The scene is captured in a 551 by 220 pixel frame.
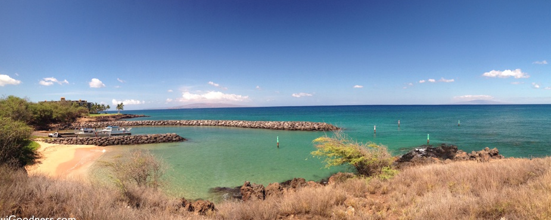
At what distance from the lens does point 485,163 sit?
10.3 meters

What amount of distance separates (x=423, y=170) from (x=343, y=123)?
44.6 m

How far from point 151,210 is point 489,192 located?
8405 millimetres

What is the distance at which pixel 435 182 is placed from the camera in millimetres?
7375

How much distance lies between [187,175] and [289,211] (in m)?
10.1

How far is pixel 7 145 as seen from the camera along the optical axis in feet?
40.7

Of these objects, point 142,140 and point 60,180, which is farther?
point 142,140

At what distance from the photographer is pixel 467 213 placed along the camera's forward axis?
4.75m

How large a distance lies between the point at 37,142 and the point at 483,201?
36408 millimetres

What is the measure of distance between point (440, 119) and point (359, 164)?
197 ft

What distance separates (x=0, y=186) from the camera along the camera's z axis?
475 centimetres

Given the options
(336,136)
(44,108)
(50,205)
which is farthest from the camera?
(44,108)

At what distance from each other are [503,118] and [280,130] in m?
58.0

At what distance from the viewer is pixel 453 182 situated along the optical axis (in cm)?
711

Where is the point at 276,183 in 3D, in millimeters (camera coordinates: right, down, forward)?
(73, 3546, 10797)

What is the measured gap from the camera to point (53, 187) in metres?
5.49

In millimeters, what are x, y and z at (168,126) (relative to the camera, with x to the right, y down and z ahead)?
(-25905, 3923, 55232)

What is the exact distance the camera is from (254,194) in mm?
10046

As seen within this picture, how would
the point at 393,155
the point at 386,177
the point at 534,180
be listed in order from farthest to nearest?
the point at 393,155, the point at 386,177, the point at 534,180

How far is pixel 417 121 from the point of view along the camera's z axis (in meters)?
51.7

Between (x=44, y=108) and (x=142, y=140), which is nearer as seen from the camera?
(x=142, y=140)

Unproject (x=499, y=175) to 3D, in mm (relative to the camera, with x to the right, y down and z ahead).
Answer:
(7224, 2116, 7044)

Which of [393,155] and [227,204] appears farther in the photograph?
[393,155]
